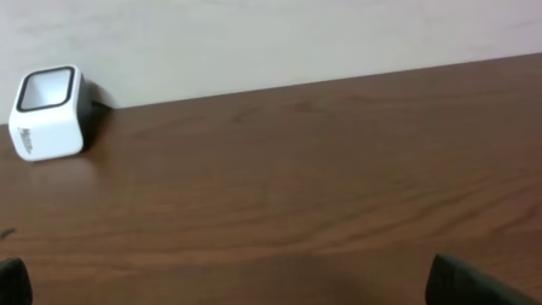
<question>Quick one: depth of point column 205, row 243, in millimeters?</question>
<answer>Close to 335 millimeters.</answer>
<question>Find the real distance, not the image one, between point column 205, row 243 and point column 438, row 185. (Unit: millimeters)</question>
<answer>I'd say 218 millimeters.</answer>
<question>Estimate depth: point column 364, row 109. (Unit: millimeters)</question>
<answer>513 millimeters.</answer>
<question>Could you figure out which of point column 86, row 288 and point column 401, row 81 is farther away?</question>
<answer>Point column 401, row 81, it's more distant.</answer>
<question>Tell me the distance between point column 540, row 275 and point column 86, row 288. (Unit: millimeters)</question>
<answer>They're about 330 millimeters apart.</answer>
